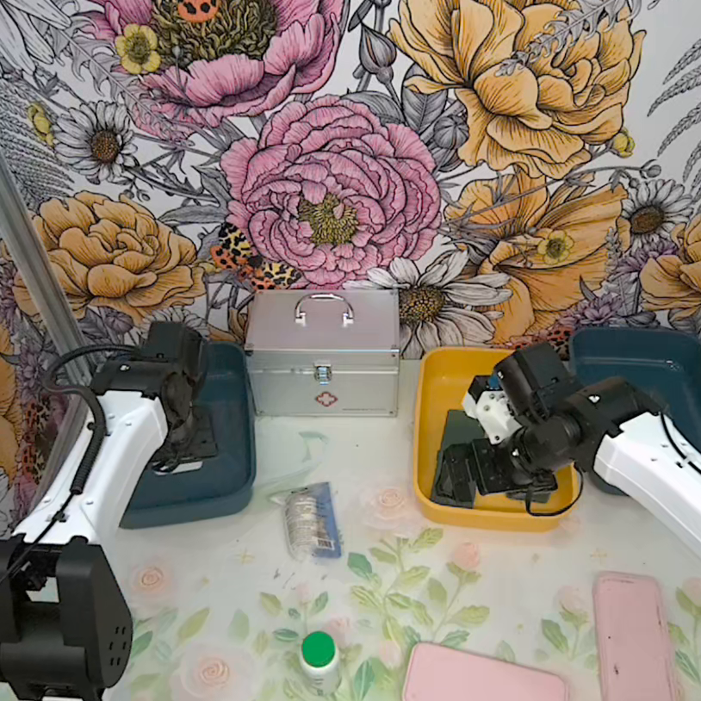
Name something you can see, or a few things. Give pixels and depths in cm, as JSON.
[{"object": "yellow storage tray", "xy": [437, 387], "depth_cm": 118.1}, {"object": "green cap white bottle", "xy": [319, 654], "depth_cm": 79.1}, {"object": "small clear packet", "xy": [312, 529], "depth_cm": 98.4}]
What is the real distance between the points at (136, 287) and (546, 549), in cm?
81.6
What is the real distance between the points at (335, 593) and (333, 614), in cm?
2.9
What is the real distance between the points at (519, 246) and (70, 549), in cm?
85.5
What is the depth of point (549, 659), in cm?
88.8
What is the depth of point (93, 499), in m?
0.521
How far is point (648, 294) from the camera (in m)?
1.164
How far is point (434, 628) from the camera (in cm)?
91.5
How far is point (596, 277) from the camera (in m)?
1.135
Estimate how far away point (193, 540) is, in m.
1.008
